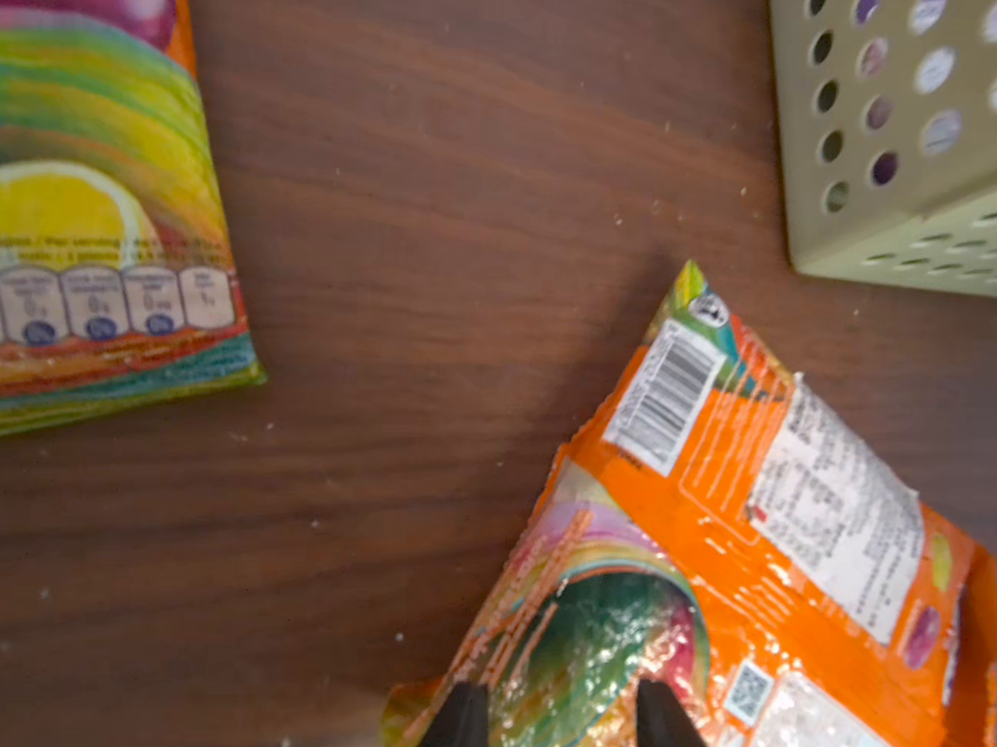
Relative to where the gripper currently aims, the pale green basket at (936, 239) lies 107 mm to the right and 57 mm up.
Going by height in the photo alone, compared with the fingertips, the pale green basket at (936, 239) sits higher.
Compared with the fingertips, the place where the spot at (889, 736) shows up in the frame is lower.
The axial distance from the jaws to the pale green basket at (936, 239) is 84 mm.
